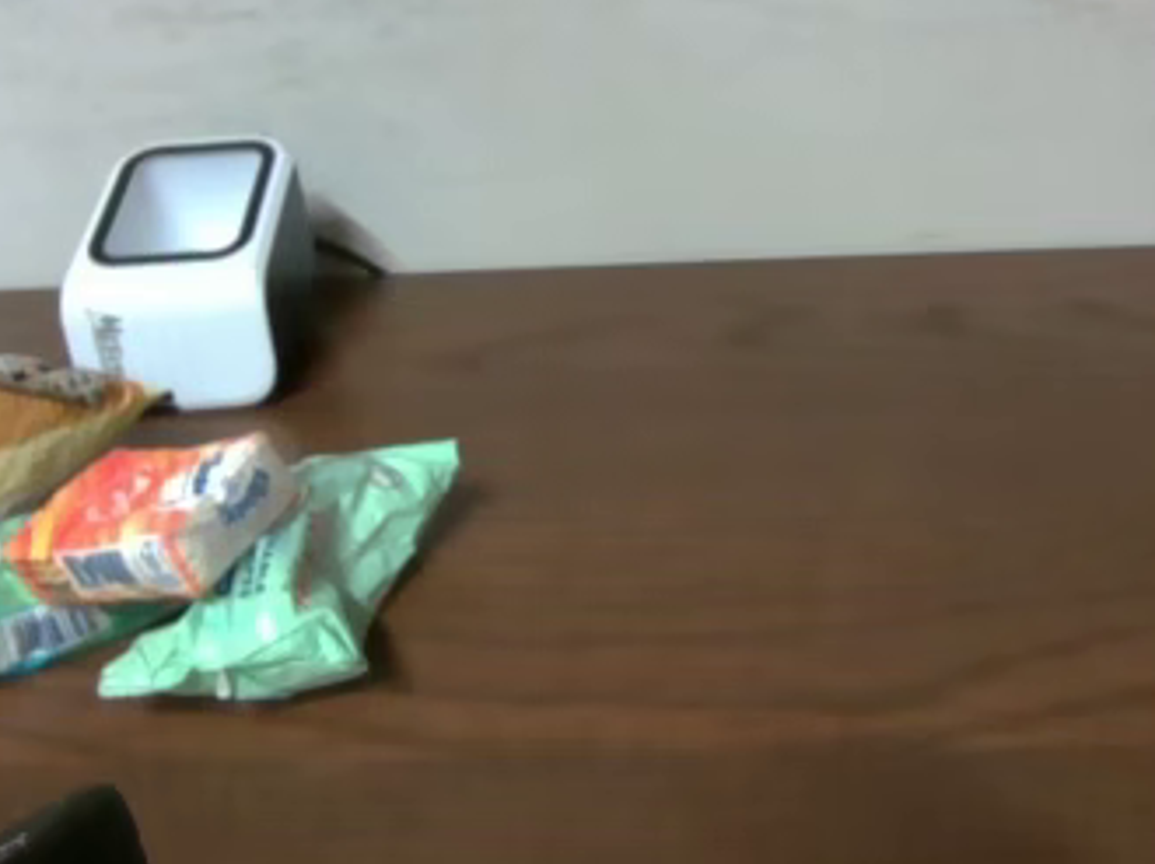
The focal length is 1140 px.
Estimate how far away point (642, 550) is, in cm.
39.5
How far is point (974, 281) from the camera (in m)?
0.569
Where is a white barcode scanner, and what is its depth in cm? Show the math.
Location: (187, 299)
Opposite edges: (68, 272), (313, 272)
Apparent size = 313 − 68 = 245 px
Actual size ≈ 10.3 cm
Distance = focal length × actual size ÷ apparent size = 1140 × 10.3 ÷ 245 = 47.9 cm
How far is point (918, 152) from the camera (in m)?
0.575
